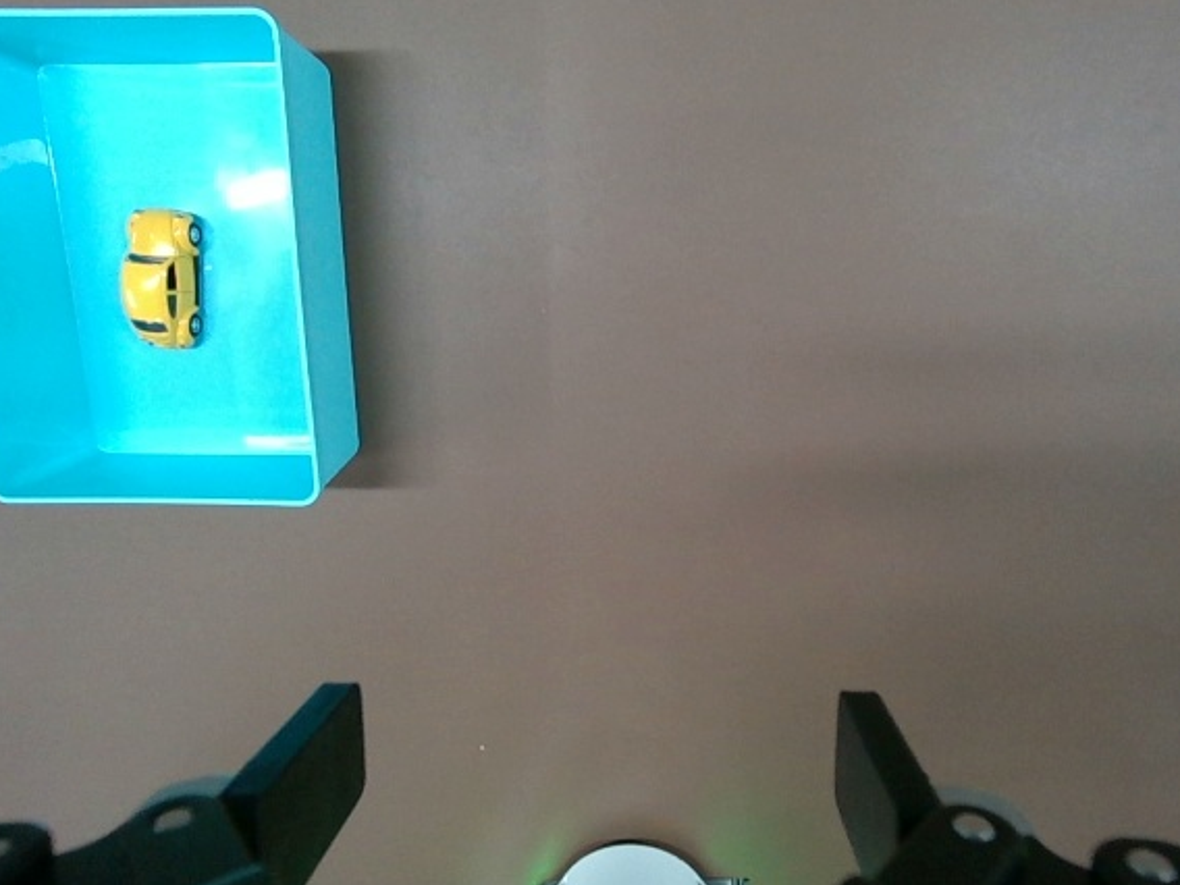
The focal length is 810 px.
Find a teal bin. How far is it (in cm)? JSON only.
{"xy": [117, 111], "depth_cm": 60.9}
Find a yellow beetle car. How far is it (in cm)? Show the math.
Location: (158, 273)
Edges: (162, 210), (162, 345)
Span in the image = 345 − 210 = 135 px
Physical span ≈ 10.2 cm
Depth = focal length × physical span / span in the image = 810 × 10.2 / 135 = 61.2 cm
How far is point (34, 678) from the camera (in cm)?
71.7
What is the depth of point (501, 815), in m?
0.739
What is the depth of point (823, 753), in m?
0.717
